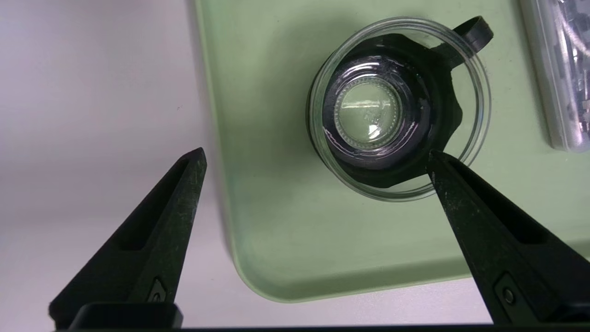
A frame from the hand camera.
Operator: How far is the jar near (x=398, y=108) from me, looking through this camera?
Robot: Around 166mm.
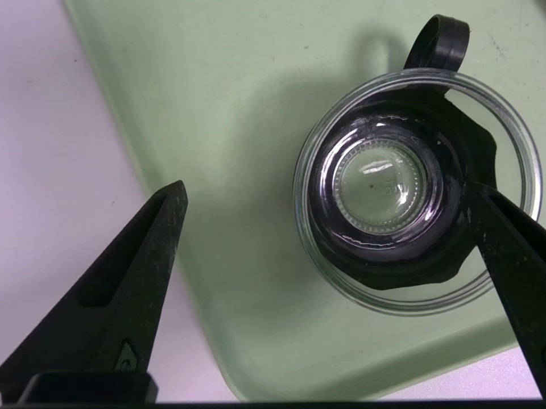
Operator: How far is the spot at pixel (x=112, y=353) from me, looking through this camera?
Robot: Around 72mm.
